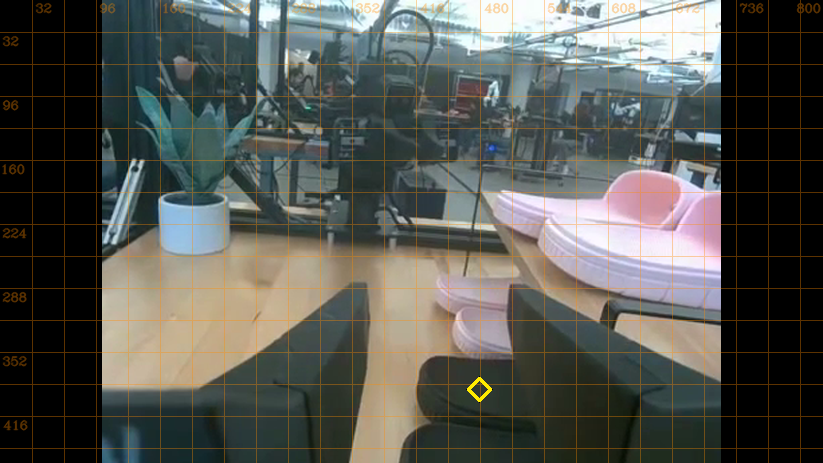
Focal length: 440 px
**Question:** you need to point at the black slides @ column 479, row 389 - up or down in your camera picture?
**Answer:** down

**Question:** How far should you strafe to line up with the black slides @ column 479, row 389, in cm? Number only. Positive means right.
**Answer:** 6.3

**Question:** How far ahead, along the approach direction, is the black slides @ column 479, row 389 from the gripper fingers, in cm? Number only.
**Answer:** 20.8

